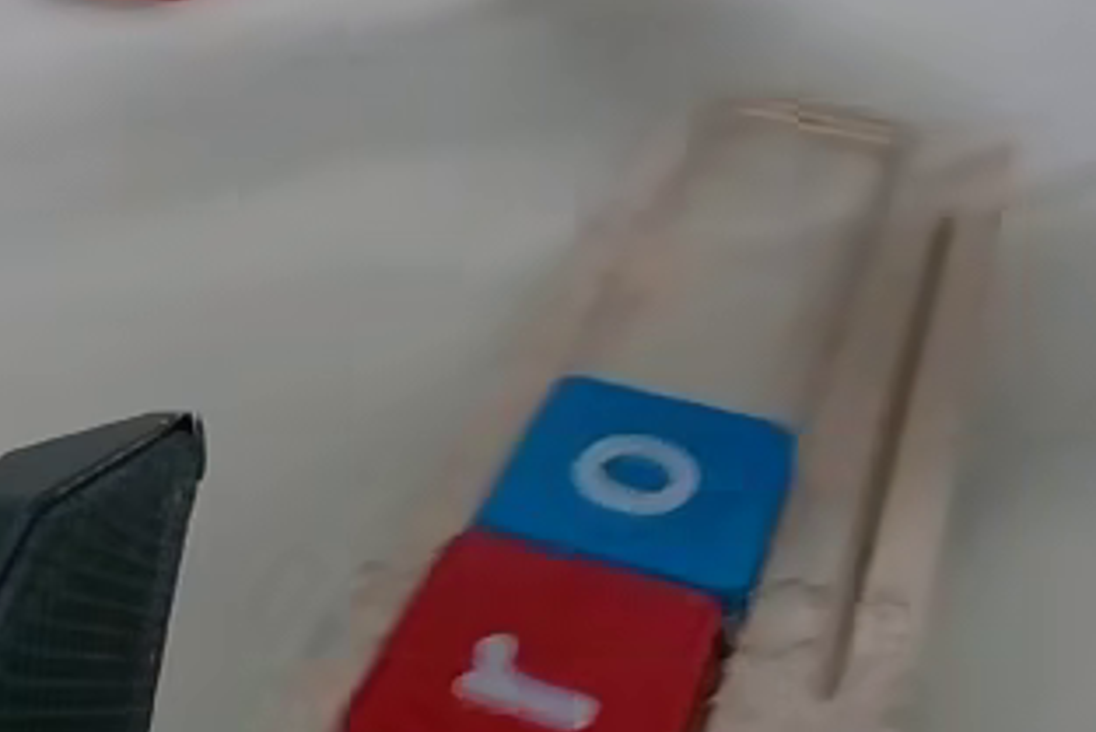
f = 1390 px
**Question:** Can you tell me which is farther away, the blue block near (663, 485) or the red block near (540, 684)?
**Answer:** the blue block

